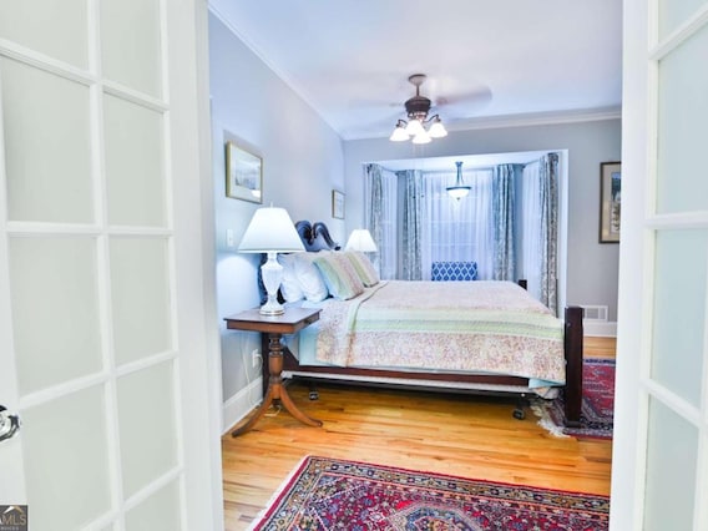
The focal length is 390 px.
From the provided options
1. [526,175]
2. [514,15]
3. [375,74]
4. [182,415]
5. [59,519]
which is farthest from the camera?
[526,175]

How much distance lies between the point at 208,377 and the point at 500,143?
188 inches

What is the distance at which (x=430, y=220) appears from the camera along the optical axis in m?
6.07

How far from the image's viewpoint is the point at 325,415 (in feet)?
8.90

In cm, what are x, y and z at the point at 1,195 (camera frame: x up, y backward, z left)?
(12, -65, 59)

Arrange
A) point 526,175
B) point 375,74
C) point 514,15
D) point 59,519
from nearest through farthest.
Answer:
point 59,519, point 514,15, point 375,74, point 526,175

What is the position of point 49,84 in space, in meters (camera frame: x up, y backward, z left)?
(0.35, -0.75, 0.59)

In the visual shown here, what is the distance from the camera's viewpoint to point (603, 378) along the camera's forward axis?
3386 millimetres

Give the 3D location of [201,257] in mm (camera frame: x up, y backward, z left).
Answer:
(25, -1175, 460)

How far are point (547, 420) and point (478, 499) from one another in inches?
42.7

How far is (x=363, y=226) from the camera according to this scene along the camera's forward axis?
18.5 feet

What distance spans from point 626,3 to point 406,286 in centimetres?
328

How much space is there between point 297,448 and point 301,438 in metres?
0.12

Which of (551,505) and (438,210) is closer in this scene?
(551,505)

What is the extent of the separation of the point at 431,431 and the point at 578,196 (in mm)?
3831

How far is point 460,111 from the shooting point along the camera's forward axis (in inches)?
179

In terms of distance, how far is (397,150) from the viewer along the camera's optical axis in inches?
209

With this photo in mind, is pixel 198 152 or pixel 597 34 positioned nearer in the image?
pixel 198 152

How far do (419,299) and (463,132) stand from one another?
2.92 m

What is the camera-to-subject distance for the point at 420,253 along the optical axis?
594cm

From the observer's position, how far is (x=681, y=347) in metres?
0.75

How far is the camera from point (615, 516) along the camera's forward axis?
97 centimetres

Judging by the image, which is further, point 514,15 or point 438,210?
point 438,210
